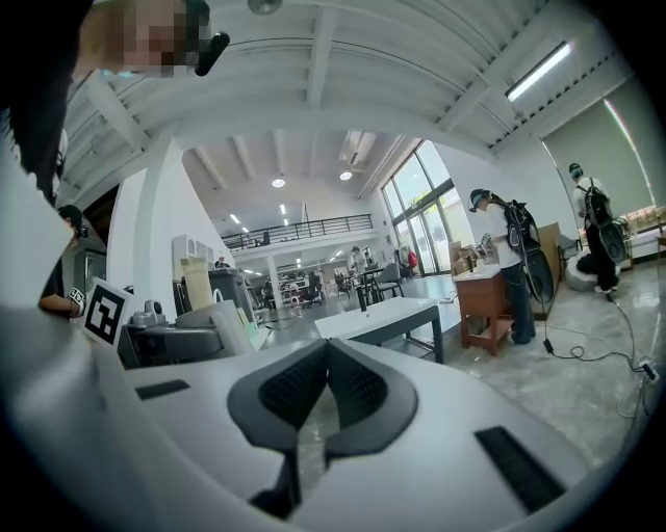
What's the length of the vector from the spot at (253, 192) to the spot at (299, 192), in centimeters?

211.9 centimeters

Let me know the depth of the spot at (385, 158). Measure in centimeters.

502.4 centimeters

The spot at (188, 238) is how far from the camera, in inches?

79.7 inches

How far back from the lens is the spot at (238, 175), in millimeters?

5720 millimeters

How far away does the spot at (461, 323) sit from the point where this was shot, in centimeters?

126.3 centimeters

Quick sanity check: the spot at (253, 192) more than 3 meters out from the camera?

yes

